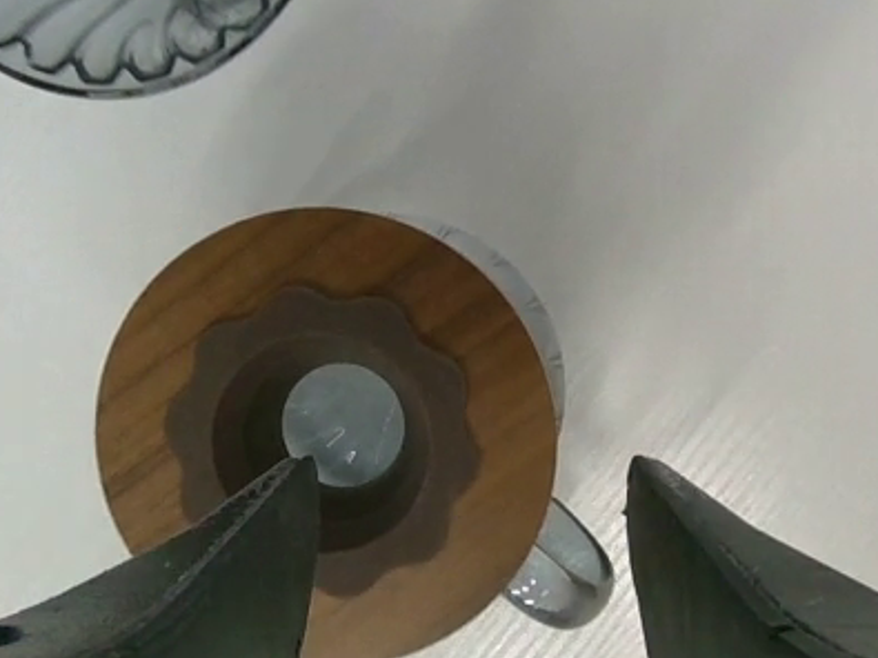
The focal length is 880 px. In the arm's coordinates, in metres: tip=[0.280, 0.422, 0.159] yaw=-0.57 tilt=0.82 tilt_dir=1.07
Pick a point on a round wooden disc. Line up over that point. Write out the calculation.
Round wooden disc: at (341, 252)
Where the gripper would land: (478, 437)
Error right in the picture ≈ -0.028 m
Error up in the picture ≈ 0.040 m
Picture right, in the arm's axes = (cos(yaw), sin(yaw)) = (cos(-0.57), sin(-0.57)) = (0.842, -0.540)
Picture up, in the arm's axes = (-sin(yaw), cos(yaw)) = (0.540, 0.842)
Move = error right × picture right + error up × picture up = -0.028 × (0.842, -0.540) + 0.040 × (0.540, 0.842) = (-0.002, 0.049) m
Target = tip + move = (0.280, 0.422) + (-0.002, 0.049) = (0.278, 0.471) m
Distance to move = √((-0.002)² + 0.049²) = 0.049 m
Lined up already (within 0.02 m)? 0.049 ≥ 0.02, so no
